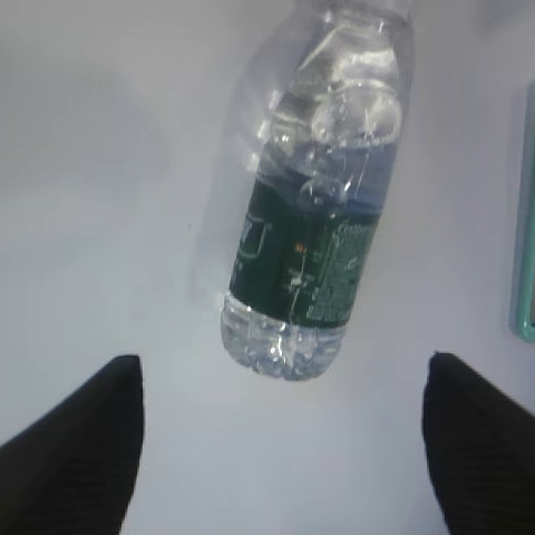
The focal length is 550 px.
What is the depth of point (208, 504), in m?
0.337
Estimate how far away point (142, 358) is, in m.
0.314
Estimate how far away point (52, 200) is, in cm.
29.4
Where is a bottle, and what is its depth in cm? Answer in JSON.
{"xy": [315, 203], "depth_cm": 22.7}
